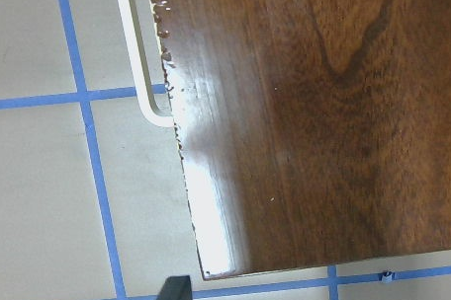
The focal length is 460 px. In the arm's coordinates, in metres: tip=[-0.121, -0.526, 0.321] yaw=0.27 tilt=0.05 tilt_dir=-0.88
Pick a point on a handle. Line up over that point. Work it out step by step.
Handle: pixel (144, 87)
Spot straight below the gripper: (311, 183)
Error right in the picture ≈ -0.111 m
Error up in the picture ≈ 0.057 m
Picture right, in the arm's axes = (cos(yaw), sin(yaw)) = (cos(0.27), sin(0.27)) = (0.964, 0.267)
Picture up, in the arm's axes = (-sin(yaw), cos(yaw)) = (-0.267, 0.964)
Move = error right * picture right + error up * picture up = -0.111 * (0.964, 0.267) + 0.057 * (-0.267, 0.964) = (-0.122, 0.025) m
New position = tip + move = (-0.121, -0.526) + (-0.122, 0.025) = (-0.243, -0.501) m
Length of the move = sqrt((-0.122)^2 + 0.025^2) = 0.125 m
Lined up to begin with (within 0.02 m)? 0.125 >= 0.02, so no
